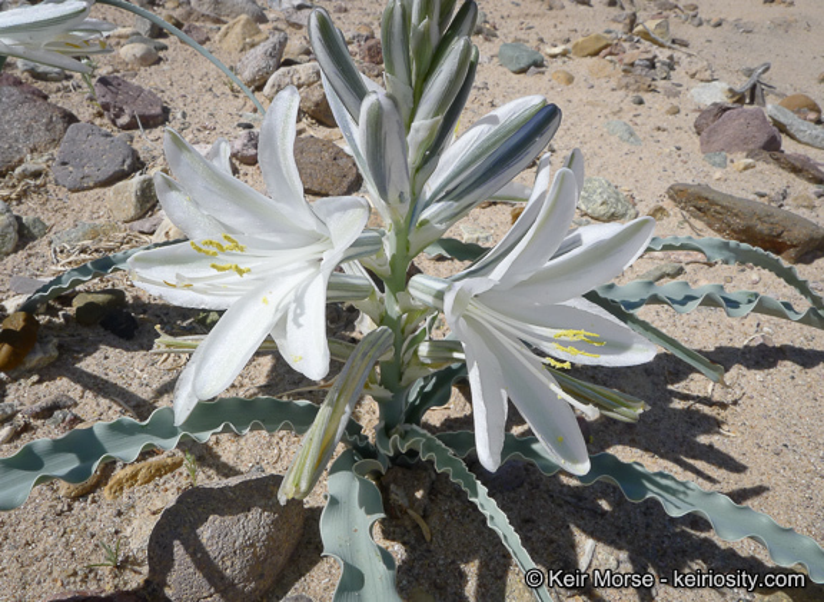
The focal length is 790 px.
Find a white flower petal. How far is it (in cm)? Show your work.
Location: (581, 268)
Edges: (491, 303), (651, 233)
Size in the image = √((651 − 491)² + (303 − 233)²) = 175 px
Real size ≈ 5.8 cm
Depth = focal length × real size ÷ size in the image = 790 × 5.8 ÷ 175 = 26.2 cm
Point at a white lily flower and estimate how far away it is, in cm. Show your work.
Location: (249, 256)
Edges: (218, 393), (283, 90)
Size in the image = √((283 − 218)² + (393 − 90)²) = 310 px
Real size ≈ 10.4 cm
Depth = focal length × real size ÷ size in the image = 790 × 10.4 ÷ 310 = 26.5 cm
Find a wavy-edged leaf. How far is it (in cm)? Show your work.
Location: (468, 485)
Edges: (406, 429), (551, 599)
Size in the image = √((551 − 406)² + (599 − 429)²) = 223 px
Real size ≈ 8.7 cm
Depth = focal length × real size ÷ size in the image = 790 × 8.7 ÷ 223 = 30.8 cm
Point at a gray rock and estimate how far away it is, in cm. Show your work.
Location: (92, 159)
Edges: (55, 160), (138, 158)
Size in the image = √((138 − 55)² + (160 − 158)²) = 83 px
Real size ≈ 5.7 cm
Depth = focal length × real size ÷ size in the image = 790 × 5.7 ÷ 83 = 54.3 cm
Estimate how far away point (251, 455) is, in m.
0.38
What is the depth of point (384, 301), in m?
0.32
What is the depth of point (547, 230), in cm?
24.7
